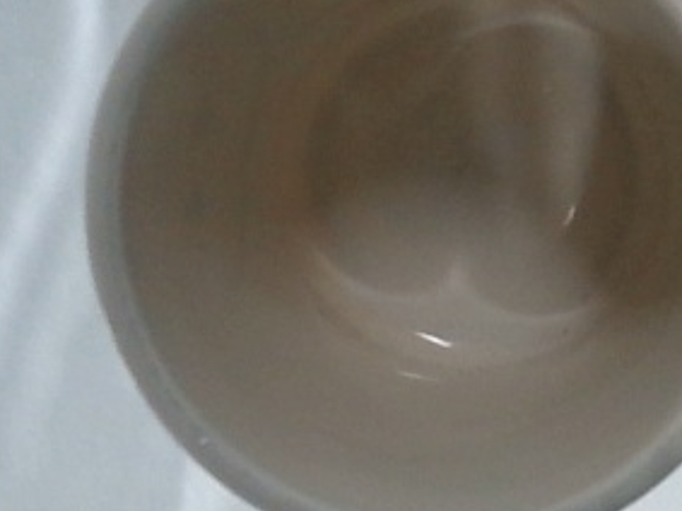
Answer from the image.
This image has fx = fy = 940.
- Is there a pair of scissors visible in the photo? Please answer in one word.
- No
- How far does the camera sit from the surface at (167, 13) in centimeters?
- approximately 13.5 cm
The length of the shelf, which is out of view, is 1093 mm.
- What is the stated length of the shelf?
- 1093 mm
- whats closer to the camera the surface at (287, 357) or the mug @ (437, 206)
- the surface at (287, 357)
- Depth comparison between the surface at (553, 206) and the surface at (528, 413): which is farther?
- the surface at (553, 206)
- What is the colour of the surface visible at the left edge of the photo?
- The surface at the left edge is a pale greyish white.
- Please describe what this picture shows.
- The picture shows a close view into a round, pale, glossy vessel resting on a whitish surface, with soft reflections and small bright highlights inside it.
